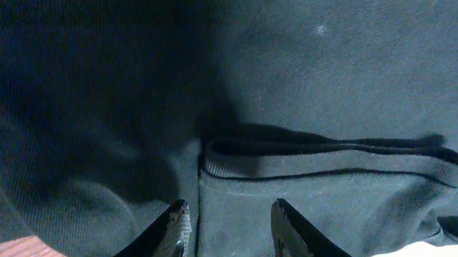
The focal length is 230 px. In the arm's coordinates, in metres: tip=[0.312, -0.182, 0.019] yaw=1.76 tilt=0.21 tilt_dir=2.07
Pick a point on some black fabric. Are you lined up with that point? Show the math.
Black fabric: pixel (139, 79)
Going straight down, the gripper lands at: (221, 185)
Error right in the image ≈ -0.032 m
Error up in the image ≈ 0.049 m
Image right, in the arm's axes = (cos(yaw), sin(yaw)) = (cos(1.76), sin(1.76)) = (-0.188, 0.982)
Image up, in the arm's axes = (-sin(yaw), cos(yaw)) = (-0.982, -0.188)
Move = error right · image right + error up · image up = -0.032 · (-0.188, 0.982) + 0.049 · (-0.982, -0.188) = (-0.042, -0.041) m
Goal = tip + move = (0.312, -0.182) + (-0.042, -0.041) = (0.270, -0.223) m
Distance to move = √((-0.042)² + (-0.041)²) = 0.059 m
Lined up (within 0.02 m)? 0.059 ≥ 0.02, so no
